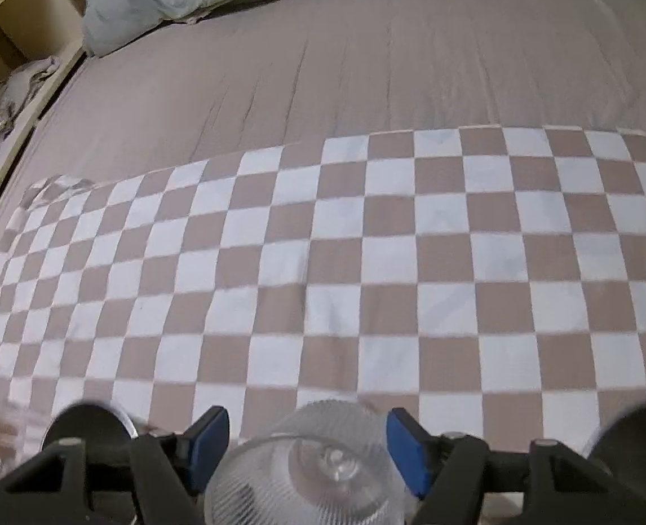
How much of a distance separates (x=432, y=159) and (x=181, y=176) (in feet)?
0.789

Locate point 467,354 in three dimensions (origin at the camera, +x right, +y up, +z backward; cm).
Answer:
(9.2, -5.7, -25.2)

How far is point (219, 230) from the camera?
1.157ft

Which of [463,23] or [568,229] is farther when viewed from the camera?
[463,23]

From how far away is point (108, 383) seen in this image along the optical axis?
12.14 inches

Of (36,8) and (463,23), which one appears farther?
(36,8)

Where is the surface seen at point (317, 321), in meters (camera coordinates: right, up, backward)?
(-0.004, -0.040, -0.289)

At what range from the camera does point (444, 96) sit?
488mm

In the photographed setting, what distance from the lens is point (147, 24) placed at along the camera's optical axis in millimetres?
762

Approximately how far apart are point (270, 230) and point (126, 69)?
25.30 inches

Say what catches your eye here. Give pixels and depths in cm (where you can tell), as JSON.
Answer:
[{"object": "glass", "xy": [308, 480]}, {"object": "checkered cloth", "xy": [359, 272], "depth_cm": 30.0}]

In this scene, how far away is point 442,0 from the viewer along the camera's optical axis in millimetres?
614

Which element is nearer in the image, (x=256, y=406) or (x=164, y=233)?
(x=256, y=406)

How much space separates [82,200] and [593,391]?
528mm

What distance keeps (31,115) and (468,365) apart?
91.6cm

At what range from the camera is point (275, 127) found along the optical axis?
0.528 metres

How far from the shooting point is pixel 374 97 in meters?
0.514

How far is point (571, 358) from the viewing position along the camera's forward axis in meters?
0.231
